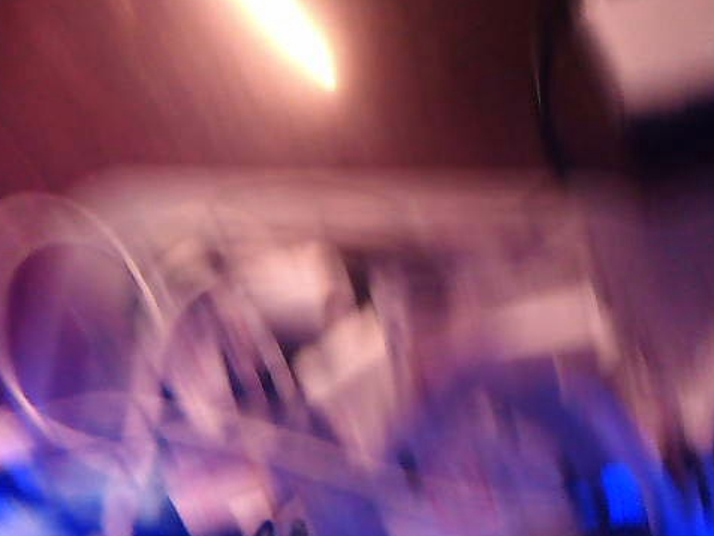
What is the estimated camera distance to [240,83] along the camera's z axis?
14.89 inches

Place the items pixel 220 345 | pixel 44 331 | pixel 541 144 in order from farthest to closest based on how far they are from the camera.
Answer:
pixel 541 144 > pixel 44 331 > pixel 220 345

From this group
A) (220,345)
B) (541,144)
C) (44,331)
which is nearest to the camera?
(220,345)

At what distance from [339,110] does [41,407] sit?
21.1 cm

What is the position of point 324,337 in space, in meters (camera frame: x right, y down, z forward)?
(-0.012, 0.026, 0.254)

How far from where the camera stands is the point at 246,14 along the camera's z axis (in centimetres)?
39.7

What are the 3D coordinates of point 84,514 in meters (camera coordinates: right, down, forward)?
(-0.118, 0.107, 0.294)

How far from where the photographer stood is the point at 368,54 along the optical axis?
38.6 cm

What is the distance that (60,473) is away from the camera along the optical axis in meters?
0.300

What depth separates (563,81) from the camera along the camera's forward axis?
37.7 cm

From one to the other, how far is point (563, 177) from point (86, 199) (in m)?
0.247

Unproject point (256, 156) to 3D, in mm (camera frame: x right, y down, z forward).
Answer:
(-53, -59, 360)

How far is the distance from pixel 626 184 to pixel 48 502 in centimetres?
31.4

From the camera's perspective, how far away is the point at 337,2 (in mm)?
401

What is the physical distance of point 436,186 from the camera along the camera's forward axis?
354mm

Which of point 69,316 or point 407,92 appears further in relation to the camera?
point 407,92

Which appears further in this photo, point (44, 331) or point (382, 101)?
point (382, 101)

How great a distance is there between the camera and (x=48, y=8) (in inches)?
15.70

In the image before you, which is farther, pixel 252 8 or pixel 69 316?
pixel 252 8

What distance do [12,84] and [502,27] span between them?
277mm

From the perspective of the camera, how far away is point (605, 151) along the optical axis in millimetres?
361

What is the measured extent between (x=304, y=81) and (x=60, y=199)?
0.144m

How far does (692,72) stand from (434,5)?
0.145 metres
